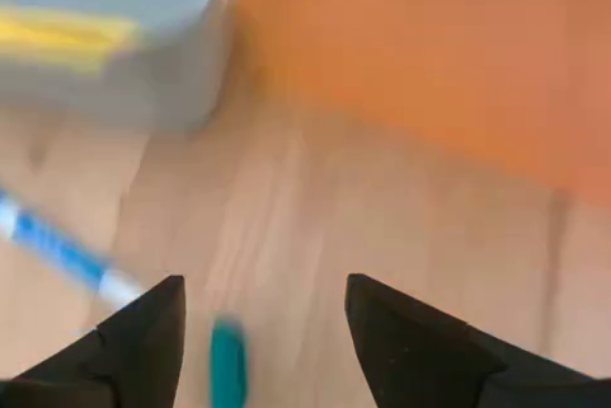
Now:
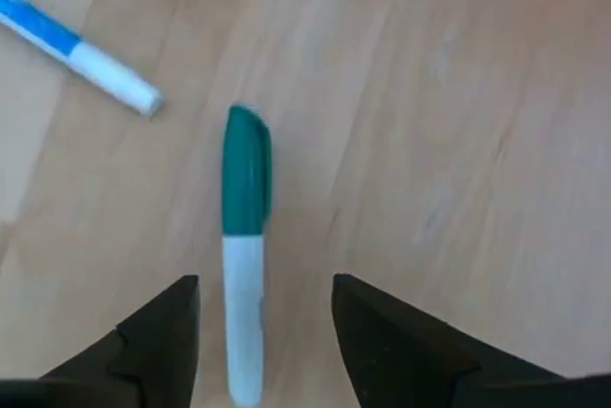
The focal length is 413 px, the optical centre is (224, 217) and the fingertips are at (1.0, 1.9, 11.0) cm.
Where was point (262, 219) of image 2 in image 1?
[241, 403]
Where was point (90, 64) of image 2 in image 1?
[112, 288]
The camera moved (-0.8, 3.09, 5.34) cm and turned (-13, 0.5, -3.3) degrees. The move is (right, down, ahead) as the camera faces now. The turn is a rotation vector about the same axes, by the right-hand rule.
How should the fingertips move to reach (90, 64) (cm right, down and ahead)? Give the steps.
Same point in image 1: (112, 288)
Lens distortion: small
Corrected for the turn = (112, 288) rotated by (13, -0.5, 3.3) degrees = (108, 187)
Shift in y = 187 - 64 = 123 px
Pixels from centre = 187 - 217 = -30 px
Depth = (focal length * move down - pixels from centre * move ahead) / shift = (413 * 3.09 - (-30) * 5.34) / 123 = (1276.17 - (-160.2)) / 123 = 1436.37 / 123 = 11.7 cm
Right of the camera = (x - centre x) * depth / focal length = (90 - 224) * 11.7 / 413 = -3.8 cm
Down from the camera = (y - centre y) * depth / focal length = (64 - 217) * 11.7 / 413 = -4.3 cm
Offset = (right, down, depth) - fingertips = (-3.8, -4.3, 11.7) - (1.0, 1.9, 11.0) = (-4.8, -6.2, 0.7) cm
Would closing now pinch that exact spot? no
